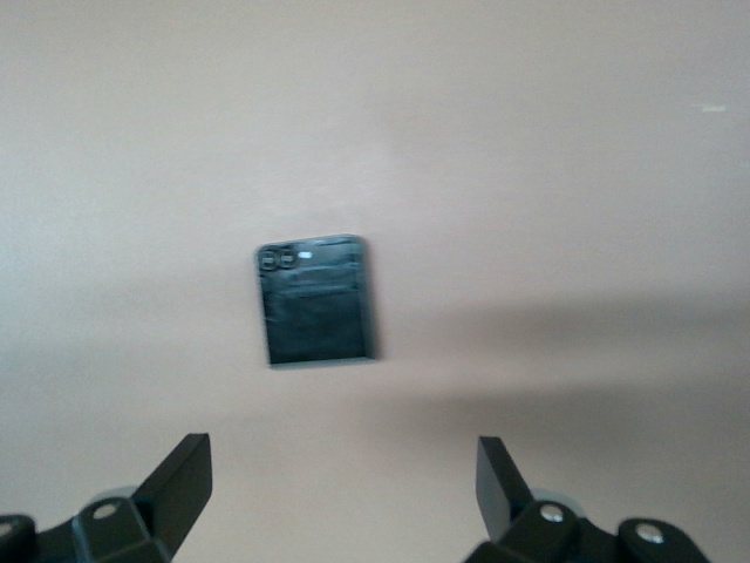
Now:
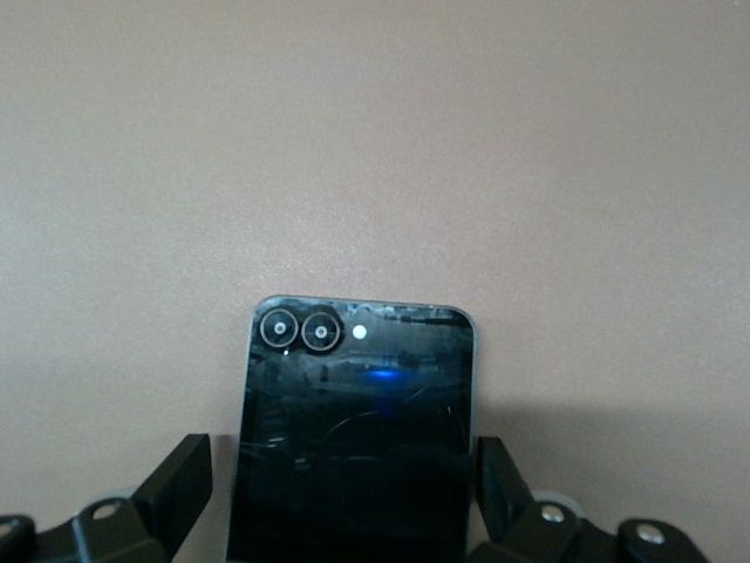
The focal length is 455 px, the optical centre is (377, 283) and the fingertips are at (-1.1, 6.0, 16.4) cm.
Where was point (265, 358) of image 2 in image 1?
[265, 275]
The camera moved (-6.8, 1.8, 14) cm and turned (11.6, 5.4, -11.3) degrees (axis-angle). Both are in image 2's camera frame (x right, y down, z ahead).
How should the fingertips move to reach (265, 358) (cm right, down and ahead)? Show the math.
In image 1: (265, 275)
Lens distortion: small
Corrected for the turn = (265, 275) rotated by (-11.6, -5.4, 11.3) degrees = (211, 341)
Disparity in x = 211 - 265 = -54 px
Pixels from centre = 211 - 377 = -166 px
Depth = (focal length * move right - pixels from centre * move ahead) / disparity = (455 * (-6.8) - (-166) * 14) / (-54) = (-3094 - (-2324)) / (-54) = -770 / (-54) = 14.3 cm
Right of the camera = (x - centre x) * depth / focal length = (265 - 377) * 14.3 / 455 = -3.5 cm
Down from the camera = (y - centre y) * depth / focal length = (358 - 283) * 14.3 / 455 = 2.4 cm
Offset = (right, down, depth) - fingertips = (-3.5, 2.4, 14.3) - (-1.1, 6.0, 16.4) = (-2.4, -3.6, -2.1) cm
Between the fingers? no
